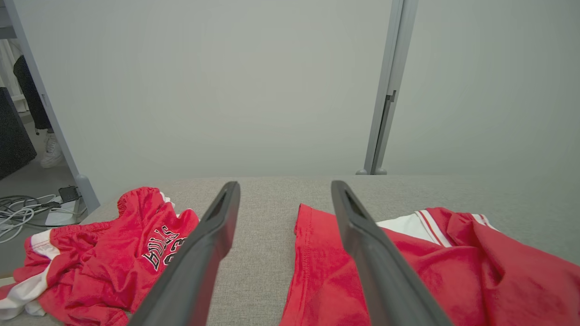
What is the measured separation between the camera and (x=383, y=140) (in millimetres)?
762

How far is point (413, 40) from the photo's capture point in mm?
641

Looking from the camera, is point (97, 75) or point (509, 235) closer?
point (509, 235)

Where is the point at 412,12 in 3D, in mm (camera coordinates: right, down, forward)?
(329, -402, 611)

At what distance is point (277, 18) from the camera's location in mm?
590

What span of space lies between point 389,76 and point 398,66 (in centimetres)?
3.7

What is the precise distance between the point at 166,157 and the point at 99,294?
58.1 cm

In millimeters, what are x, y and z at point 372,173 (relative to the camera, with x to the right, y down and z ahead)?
(295, 37, 821)

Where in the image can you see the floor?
[30, 179]

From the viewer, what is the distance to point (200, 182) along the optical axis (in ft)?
1.527

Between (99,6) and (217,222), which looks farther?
(99,6)

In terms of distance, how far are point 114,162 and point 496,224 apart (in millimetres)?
964

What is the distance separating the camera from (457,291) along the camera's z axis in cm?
20.2

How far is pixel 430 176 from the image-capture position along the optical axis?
494 mm

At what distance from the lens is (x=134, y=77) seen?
0.621m

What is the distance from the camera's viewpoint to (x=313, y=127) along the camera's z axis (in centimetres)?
71.6

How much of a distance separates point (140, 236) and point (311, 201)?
248mm
